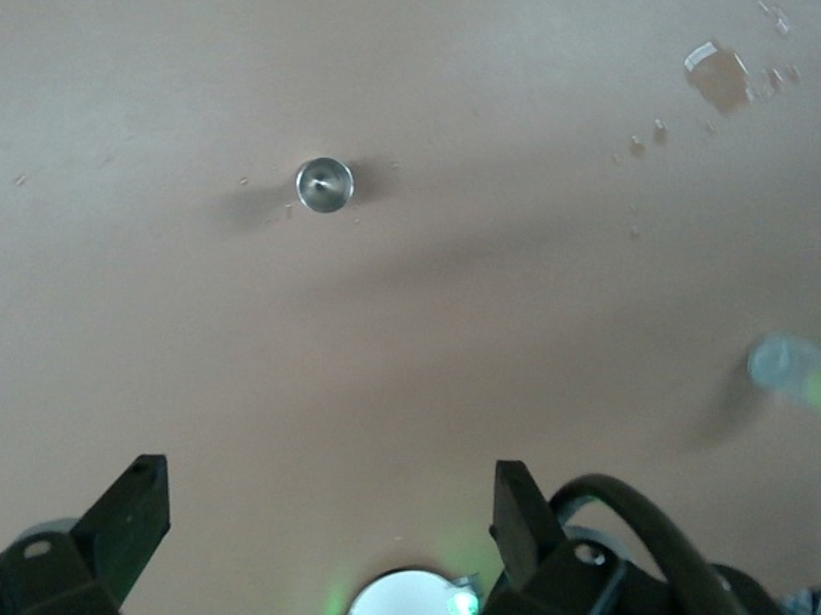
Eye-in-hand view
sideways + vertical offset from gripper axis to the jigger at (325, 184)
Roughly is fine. Approximately 3cm left and 12cm up.
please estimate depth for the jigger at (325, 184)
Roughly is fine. The depth is 53cm.
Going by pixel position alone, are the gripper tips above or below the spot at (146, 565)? The gripper tips appear above the spot at (146, 565) in the image.
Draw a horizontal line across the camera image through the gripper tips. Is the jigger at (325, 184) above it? Yes.
